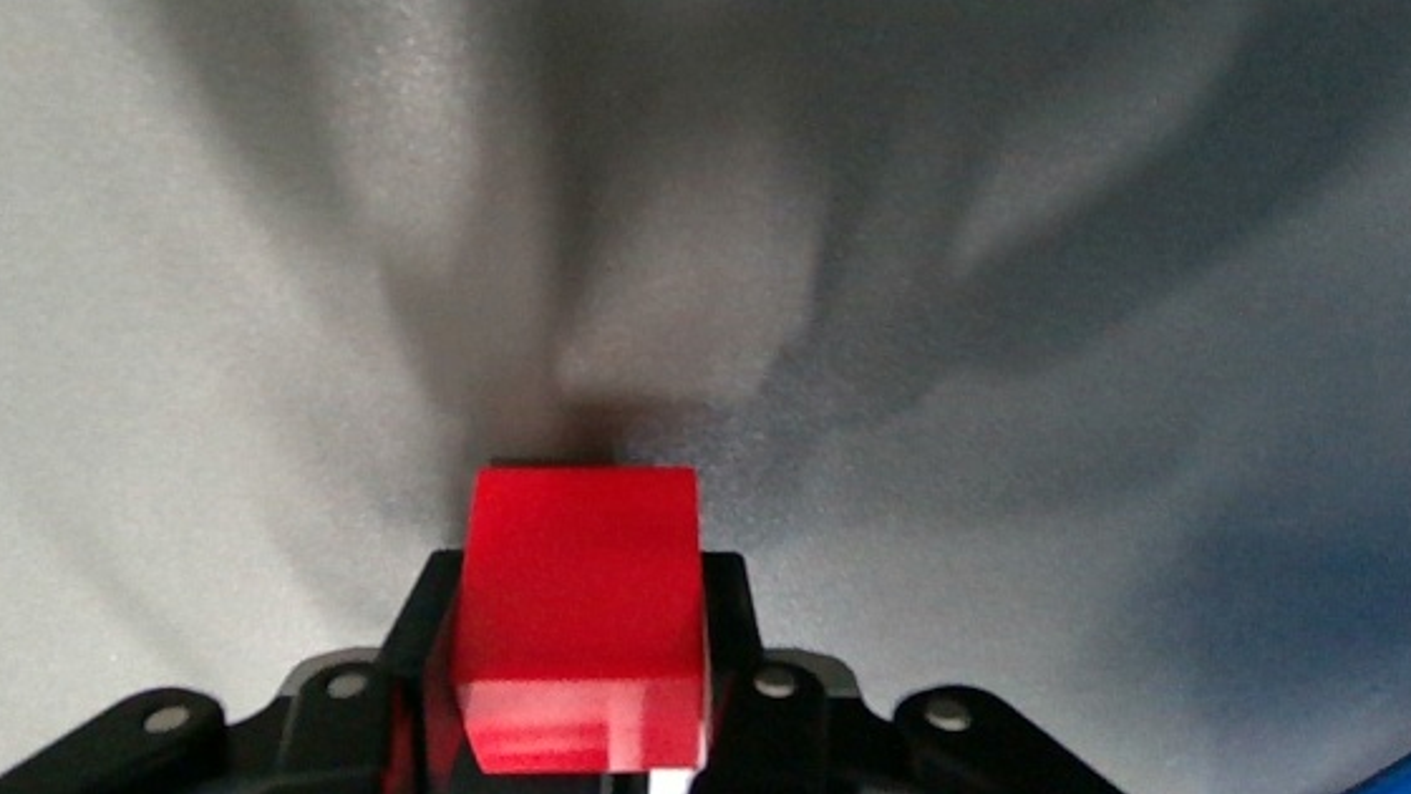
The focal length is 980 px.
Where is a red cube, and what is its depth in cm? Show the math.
Pixel: (580, 626)
Opposite edges: (579, 467), (579, 772)
Span in pixels = 772 - 467 = 305 px
Real span: about 4.4 cm
Depth = focal length * real span / span in pixels = 980 * 4.4 / 305 = 14.1 cm
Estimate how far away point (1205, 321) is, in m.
0.128
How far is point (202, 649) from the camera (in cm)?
20.8
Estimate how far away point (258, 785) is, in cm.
10.3
